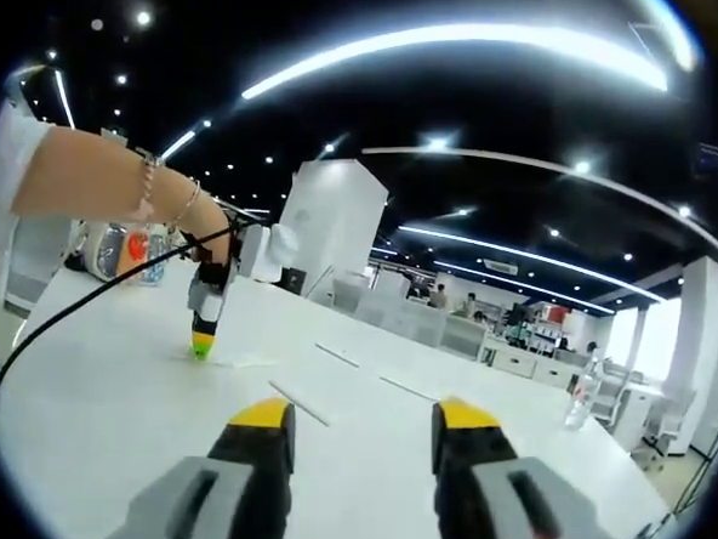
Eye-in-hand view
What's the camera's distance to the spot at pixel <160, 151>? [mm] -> Its depth is about 4050 millimetres.
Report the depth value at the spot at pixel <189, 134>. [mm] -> It's 3342 millimetres away.
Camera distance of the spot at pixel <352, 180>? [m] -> Maybe 3.258 metres.
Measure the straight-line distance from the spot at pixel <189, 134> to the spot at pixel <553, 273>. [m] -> Looks like 7.957 metres.
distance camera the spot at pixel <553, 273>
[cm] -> It's about 462.5 centimetres away.
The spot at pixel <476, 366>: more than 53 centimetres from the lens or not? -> yes
